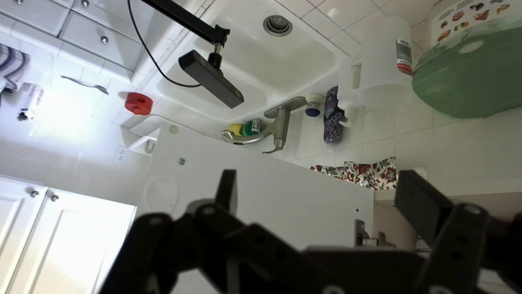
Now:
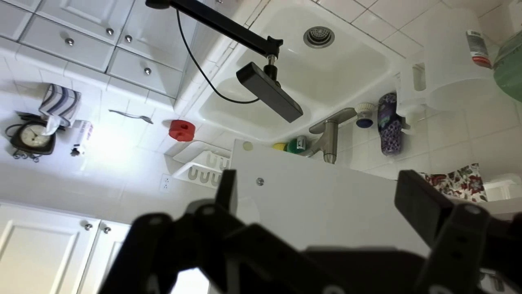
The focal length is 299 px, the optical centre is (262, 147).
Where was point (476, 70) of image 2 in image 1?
[399, 75]
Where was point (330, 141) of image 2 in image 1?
[281, 126]
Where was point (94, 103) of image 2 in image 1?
[44, 67]
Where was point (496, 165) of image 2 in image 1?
[410, 159]
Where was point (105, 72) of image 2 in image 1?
[57, 37]
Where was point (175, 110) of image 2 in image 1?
[132, 83]
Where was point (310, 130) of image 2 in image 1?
[265, 114]
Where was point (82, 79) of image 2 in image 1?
[31, 41]
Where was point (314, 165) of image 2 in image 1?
[233, 150]
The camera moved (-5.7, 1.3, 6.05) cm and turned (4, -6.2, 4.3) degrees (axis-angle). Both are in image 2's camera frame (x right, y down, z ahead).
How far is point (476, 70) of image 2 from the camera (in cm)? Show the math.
Same point in image 1: (399, 75)
Lens distortion: small
Corrected for the turn = (399, 75) rotated by (-4, 6.2, -4.3) degrees = (432, 82)
Parallax in x = 432 - 476 = -44 px
Pixels from centre = 432 - 262 = 170 px
Depth = (focal length * move right - pixels from centre * move ahead) / parallax = (299 * (-5.7) - 170 * 6.05) / (-44) = (-1704.3 - 1028.5) / (-44) = -2732.8 / (-44) = 62.1 cm
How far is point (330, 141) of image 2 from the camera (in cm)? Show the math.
Same point in image 1: (281, 126)
Lens distortion: small
Corrected for the turn = (281, 126) rotated by (-4, 6.2, -4.3) degrees = (313, 144)
Parallax in x = 313 - 330 = -17 px
Pixels from centre = 313 - 262 = 51 px
Depth = (focal length * move right - pixels from centre * move ahead) / parallax = (299 * (-5.7) - 51 * 6.05) / (-17) = (-1704.3 - 308.55) / (-17) = -2012.85 / (-17) = 118.4 cm
